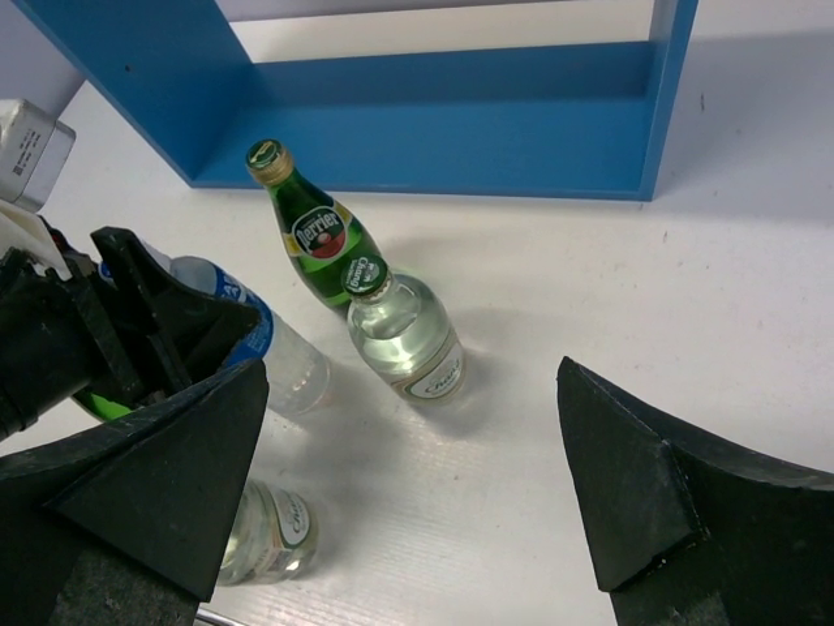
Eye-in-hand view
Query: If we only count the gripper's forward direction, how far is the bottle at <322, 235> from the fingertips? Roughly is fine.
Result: 194 mm
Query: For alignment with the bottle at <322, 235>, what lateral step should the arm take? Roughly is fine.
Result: Left 71 mm
